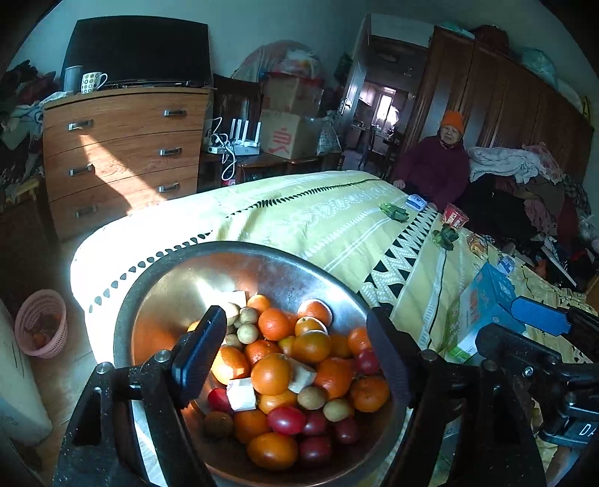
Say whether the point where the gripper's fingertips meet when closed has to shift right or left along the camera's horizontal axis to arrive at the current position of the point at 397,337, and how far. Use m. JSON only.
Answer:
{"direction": "right", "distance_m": 0.041}

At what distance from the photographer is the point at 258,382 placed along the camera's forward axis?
15.5cm

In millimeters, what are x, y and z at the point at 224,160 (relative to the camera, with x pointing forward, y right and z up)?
(1144, -405, 487)

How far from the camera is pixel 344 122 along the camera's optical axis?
2159mm

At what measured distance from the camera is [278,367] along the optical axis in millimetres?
159

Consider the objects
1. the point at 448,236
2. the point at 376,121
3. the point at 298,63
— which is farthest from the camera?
the point at 376,121

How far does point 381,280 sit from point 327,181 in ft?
1.718

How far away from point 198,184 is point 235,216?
0.876 metres

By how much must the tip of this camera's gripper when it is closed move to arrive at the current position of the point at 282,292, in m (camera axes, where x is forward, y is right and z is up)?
(0.175, -0.023, -0.022)

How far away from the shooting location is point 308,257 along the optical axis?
433mm

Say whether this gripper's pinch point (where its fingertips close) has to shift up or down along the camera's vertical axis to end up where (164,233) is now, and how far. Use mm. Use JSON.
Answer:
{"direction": "up", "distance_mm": 62}

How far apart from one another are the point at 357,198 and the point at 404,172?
38.64 inches

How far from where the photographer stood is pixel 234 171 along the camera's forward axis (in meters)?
1.197

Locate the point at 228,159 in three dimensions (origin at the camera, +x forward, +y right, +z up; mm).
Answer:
(1151, -388, 491)

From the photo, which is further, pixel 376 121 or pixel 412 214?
pixel 376 121

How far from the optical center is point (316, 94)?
4.852ft

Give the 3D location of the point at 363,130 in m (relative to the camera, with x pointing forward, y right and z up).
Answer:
(4.643, 1.480, 2.720)

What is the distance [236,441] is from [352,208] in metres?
0.665

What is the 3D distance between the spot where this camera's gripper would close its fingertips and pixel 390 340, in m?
0.060

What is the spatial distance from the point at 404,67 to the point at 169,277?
5003 millimetres

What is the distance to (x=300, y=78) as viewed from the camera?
123.4cm

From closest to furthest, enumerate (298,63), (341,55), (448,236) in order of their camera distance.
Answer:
(448,236), (298,63), (341,55)

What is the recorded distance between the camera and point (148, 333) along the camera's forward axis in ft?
0.516

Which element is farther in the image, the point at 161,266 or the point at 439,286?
the point at 439,286

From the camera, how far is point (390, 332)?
0.291ft

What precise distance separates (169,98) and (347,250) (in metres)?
0.922

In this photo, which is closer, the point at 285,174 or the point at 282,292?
the point at 282,292
